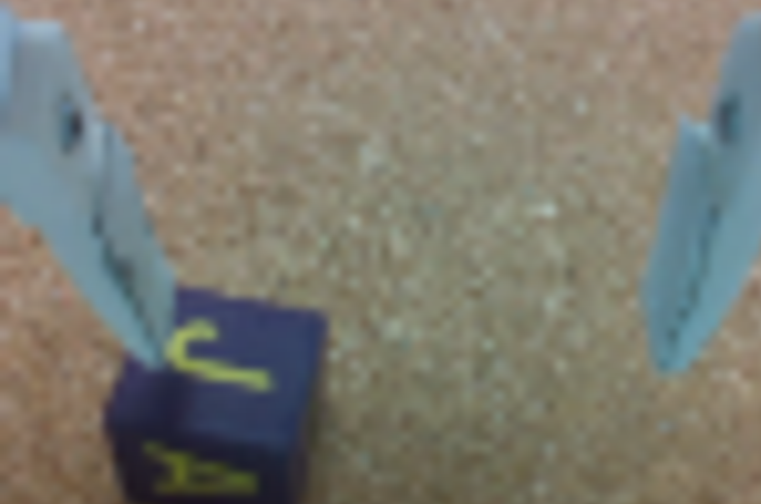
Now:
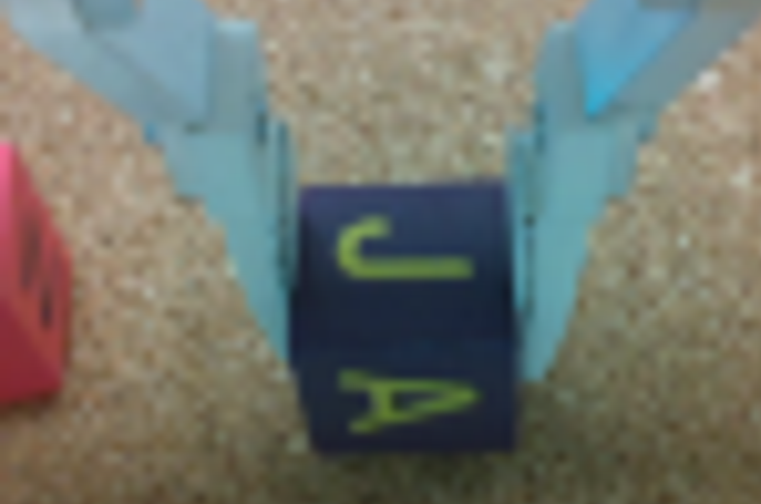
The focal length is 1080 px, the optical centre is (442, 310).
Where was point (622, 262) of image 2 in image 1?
[436, 353]
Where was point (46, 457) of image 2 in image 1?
out of view
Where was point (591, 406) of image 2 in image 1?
[380, 473]
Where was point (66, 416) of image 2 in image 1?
out of view
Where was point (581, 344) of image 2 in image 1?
[384, 418]
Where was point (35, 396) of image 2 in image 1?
out of view
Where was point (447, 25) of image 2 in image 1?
[340, 110]
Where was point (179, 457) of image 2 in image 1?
[10, 456]
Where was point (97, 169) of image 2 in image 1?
out of view
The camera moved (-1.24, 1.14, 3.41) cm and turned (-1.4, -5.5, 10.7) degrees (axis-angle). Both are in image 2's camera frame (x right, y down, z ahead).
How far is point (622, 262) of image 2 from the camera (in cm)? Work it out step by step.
In image 1: (436, 353)
Lens distortion: small
With the camera's turn undone = (436, 353) rotated by (1.4, 5.5, -10.7) degrees = (545, 318)
Parallax in x = 545 - 622 = -77 px
Pixels from centre = 545 - 442 = 103 px
Depth = (focal length × move right - pixels from centre × move ahead) / parallax = (1080 × (-1.24) - 103 × 3.41) / (-77) = (-1339.2 - 351.23) / (-77) = -1690.43 / (-77) = 22.0 cm
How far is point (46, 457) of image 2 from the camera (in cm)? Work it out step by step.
In image 1: out of view, so can't triangulate
Estimated depth ≈ 20.4 cm
